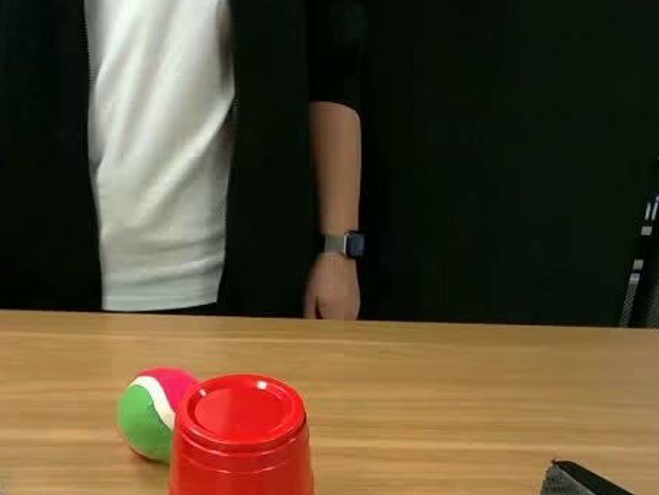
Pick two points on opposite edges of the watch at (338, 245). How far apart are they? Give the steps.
Real size: about 5.1 cm
Edges: (322, 245), (363, 245)
Apparent size = 363 - 322 = 41 px
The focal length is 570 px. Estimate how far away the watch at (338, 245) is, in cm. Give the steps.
Distance = focal length * real size / apparent size = 570 * 5.1 / 41 = 70.9 cm
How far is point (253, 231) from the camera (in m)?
0.665
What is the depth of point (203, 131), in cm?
62.7
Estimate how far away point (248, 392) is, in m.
0.277
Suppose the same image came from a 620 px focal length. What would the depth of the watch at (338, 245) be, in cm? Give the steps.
Distance = focal length * real size / apparent size = 620 * 5.1 / 41 = 77.1 cm
